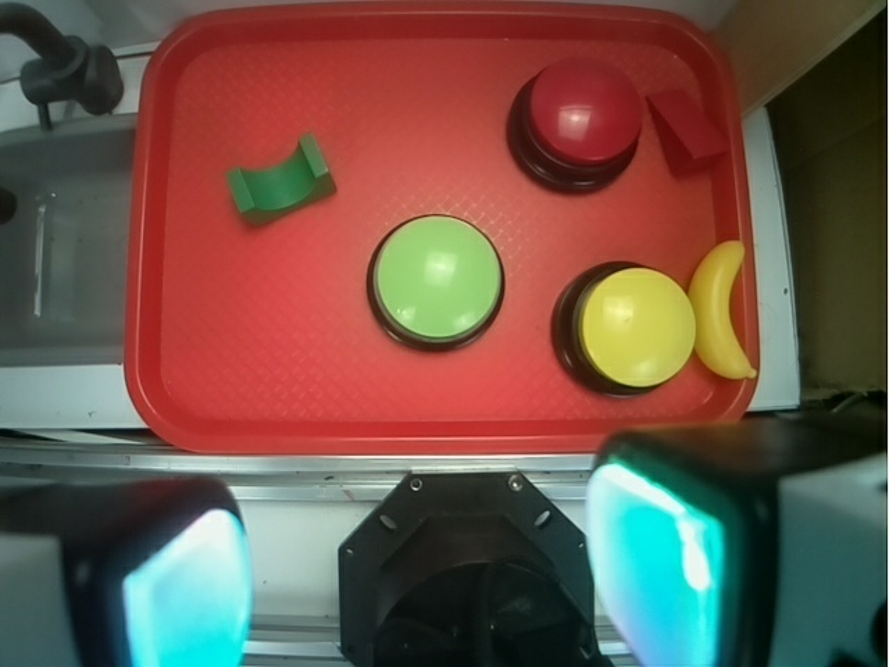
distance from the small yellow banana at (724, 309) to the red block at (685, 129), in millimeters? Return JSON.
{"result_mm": 122}
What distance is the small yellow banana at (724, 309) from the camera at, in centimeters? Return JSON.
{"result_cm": 28.2}
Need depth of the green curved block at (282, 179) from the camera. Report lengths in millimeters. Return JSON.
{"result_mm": 302}
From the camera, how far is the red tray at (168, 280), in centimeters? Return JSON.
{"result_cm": 30.4}
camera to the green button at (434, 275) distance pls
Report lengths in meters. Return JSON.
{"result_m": 0.272}
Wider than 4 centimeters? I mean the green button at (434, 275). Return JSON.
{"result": true}
